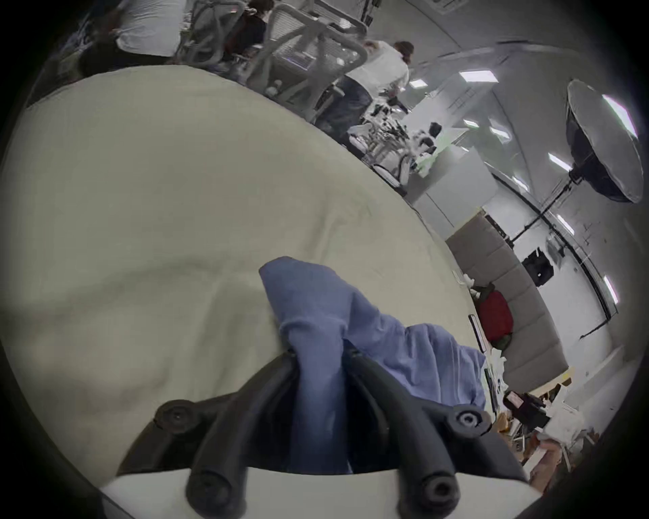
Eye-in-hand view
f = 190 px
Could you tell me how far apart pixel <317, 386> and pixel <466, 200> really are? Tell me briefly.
approx 3770 mm
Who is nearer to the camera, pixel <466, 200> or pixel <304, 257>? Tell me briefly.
Pixel <304, 257>, I think.
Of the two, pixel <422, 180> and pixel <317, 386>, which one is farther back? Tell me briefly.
Pixel <422, 180> is farther.
